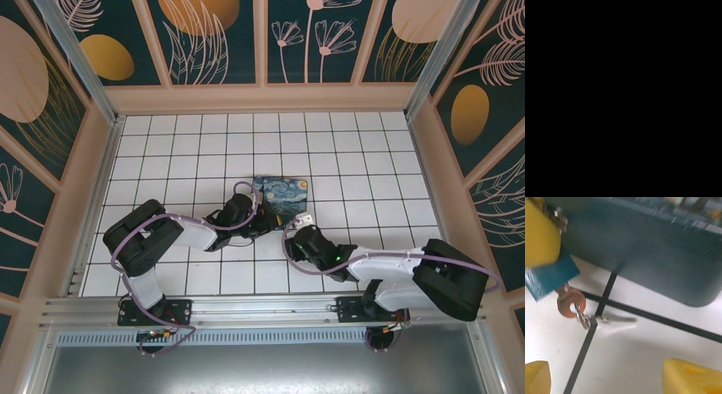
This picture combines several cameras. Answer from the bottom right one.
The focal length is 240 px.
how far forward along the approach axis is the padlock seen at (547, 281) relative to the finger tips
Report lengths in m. 0.025 metres
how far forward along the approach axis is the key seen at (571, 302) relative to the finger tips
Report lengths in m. 0.031 metres
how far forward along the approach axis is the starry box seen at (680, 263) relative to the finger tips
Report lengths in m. 0.015 metres
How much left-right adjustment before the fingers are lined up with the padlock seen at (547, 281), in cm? 2.5 centimetres left
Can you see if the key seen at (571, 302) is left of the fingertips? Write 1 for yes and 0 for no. 1
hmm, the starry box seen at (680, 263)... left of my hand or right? right
